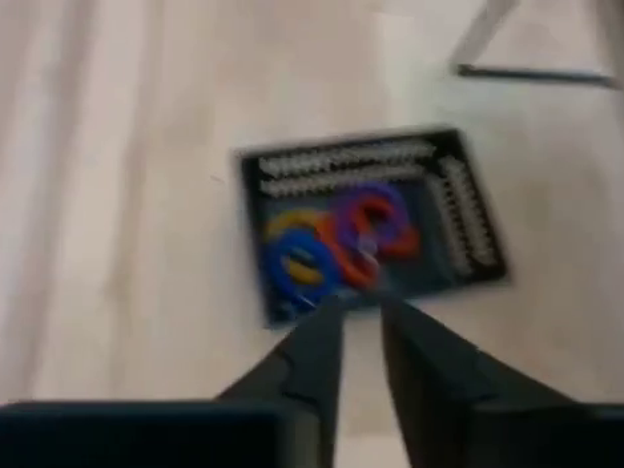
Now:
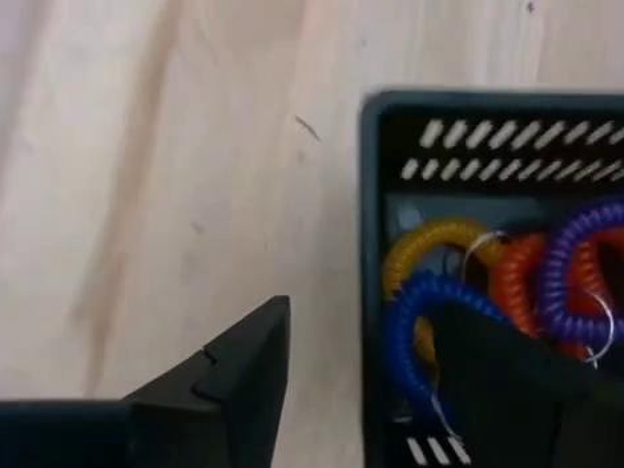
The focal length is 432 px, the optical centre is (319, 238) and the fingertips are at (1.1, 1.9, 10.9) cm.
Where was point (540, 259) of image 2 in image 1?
[339, 219]
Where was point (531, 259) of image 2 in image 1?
[336, 222]
